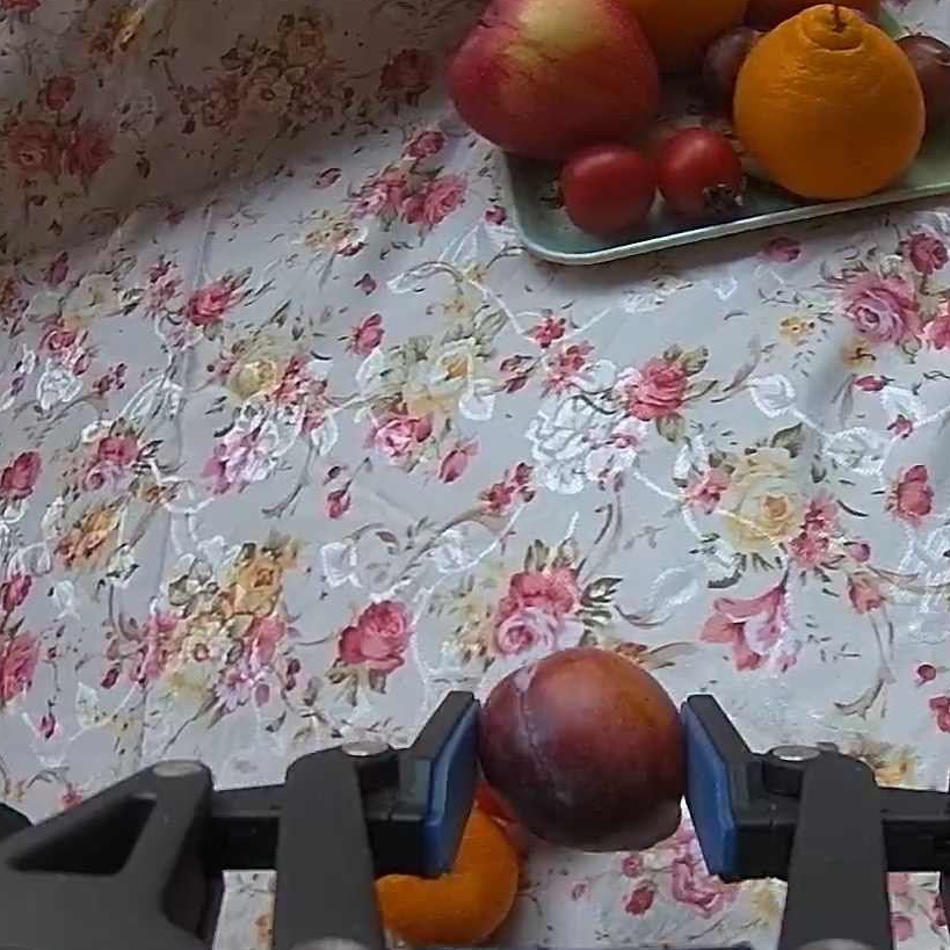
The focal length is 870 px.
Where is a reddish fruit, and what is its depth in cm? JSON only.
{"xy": [580, 738], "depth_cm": 11.3}
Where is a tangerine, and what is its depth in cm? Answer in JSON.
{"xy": [826, 100], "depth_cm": 24.8}
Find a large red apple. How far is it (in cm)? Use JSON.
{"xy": [555, 73], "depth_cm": 26.3}
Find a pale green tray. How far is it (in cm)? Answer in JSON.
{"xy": [948, 162], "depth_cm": 28.8}
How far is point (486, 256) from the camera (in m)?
0.307
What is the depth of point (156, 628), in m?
0.263
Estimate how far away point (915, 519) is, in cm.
23.9
